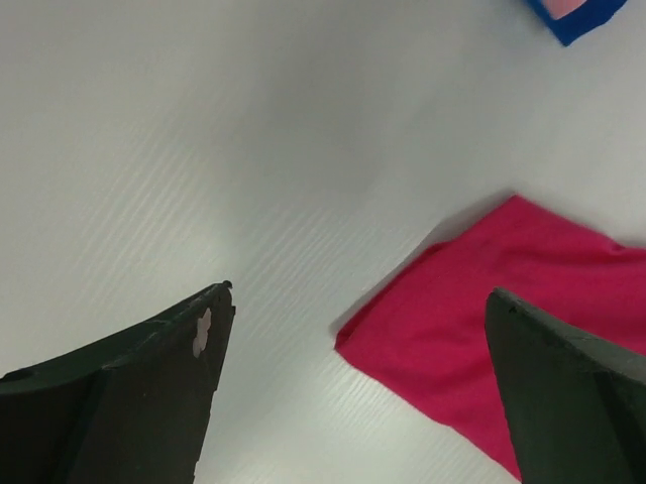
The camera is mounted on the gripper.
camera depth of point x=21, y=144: 21.0 centimetres
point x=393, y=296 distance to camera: 23.4 centimetres
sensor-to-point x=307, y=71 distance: 20.5 centimetres
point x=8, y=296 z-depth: 22.7 centimetres
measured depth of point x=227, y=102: 20.8 centimetres
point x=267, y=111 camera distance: 20.9 centimetres
